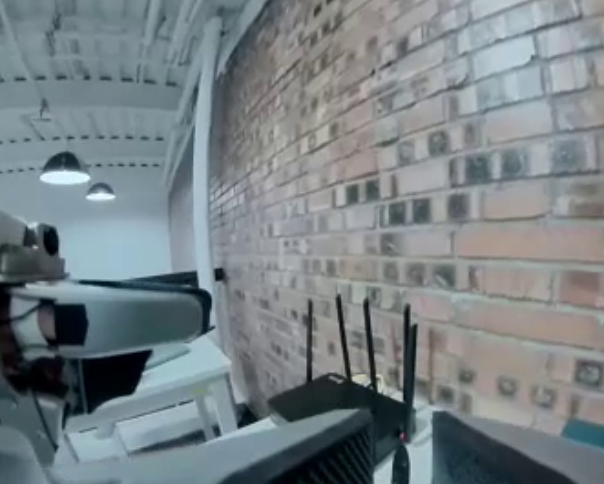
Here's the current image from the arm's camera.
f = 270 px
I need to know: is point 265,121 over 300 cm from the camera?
no
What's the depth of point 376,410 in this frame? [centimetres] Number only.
41.7
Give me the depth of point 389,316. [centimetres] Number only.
55.6
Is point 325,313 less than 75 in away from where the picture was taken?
yes
